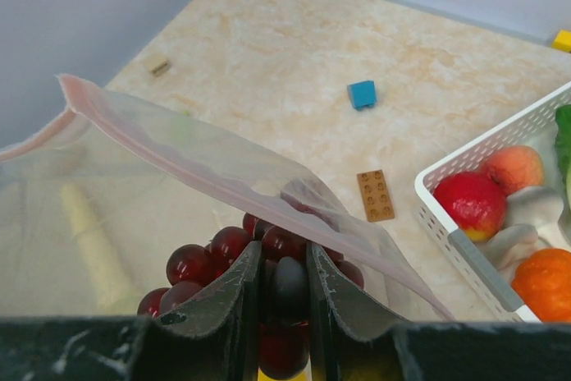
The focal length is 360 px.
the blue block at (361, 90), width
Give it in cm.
I'd estimate 3.5 cm.
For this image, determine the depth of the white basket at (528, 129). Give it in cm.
Estimated at 40.8 cm.
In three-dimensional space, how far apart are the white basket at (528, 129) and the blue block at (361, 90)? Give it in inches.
About 8.1 in.
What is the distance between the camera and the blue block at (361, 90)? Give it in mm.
I'd say 480 mm.
